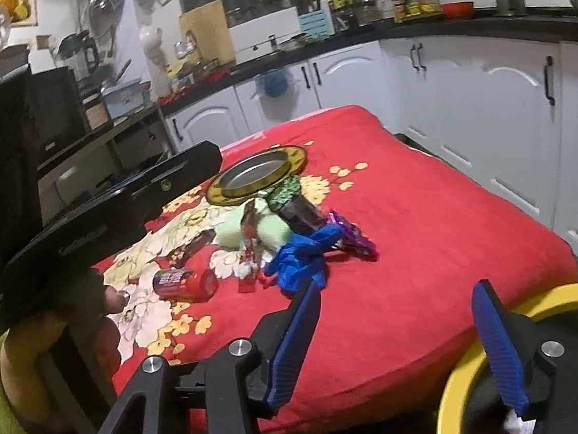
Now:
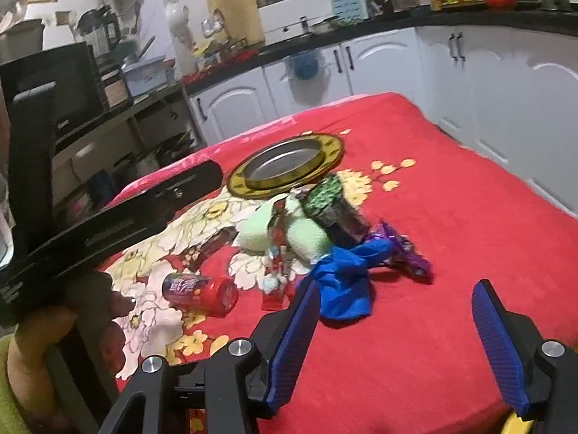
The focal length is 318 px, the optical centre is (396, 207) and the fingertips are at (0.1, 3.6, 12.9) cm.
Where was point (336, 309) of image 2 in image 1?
[296, 283]
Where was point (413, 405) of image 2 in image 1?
[360, 357]
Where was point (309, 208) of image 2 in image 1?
[273, 203]
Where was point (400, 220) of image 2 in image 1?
[352, 213]
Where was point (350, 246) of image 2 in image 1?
[308, 234]
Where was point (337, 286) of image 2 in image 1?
[297, 264]
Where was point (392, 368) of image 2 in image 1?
[341, 328]
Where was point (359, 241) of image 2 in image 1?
[316, 230]
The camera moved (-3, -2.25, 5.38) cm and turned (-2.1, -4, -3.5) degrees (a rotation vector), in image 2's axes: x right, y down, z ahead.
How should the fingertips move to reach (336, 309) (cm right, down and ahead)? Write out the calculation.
In image 1: (296, 283)
Lens distortion: small
Corrected for the turn = (296, 283) rotated by (2.1, 4, 3.5) degrees = (317, 264)
Disparity in y = 264 − 309 = -45 px
Pixels from centre = 264 − 207 = 57 px
Depth = (focal length × move down − pixels from centre × move ahead) ÷ disparity = (318 × (-2.25) − 57 × 5.38) ÷ (-45) = (-715.5 − 306.66) ÷ (-45) = -1022.16 ÷ (-45) = 22.7 cm
Right of the camera ≈ -4.5 cm
Down from the camera ≈ 7.6 cm
Offset = (right, down, depth) − fingertips = (-4.5, 7.6, 22.7) − (0.1, 3.6, 12.9) = (-4.6, 4.0, 9.8) cm
Is that point where the fingertips would close? no
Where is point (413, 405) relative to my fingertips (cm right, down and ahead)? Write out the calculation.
In image 1: (360, 357)
Lens distortion: too large to triangulate
Depth ≈ 17.2 cm
Right of the camera ≈ 1.1 cm
Down from the camera ≈ 12.5 cm
Offset = (right, down, depth) − fingertips = (1.1, 12.5, 17.2) − (0.1, 3.6, 12.9) = (1.0, 8.9, 4.3) cm
Is that point where the fingertips would close? no
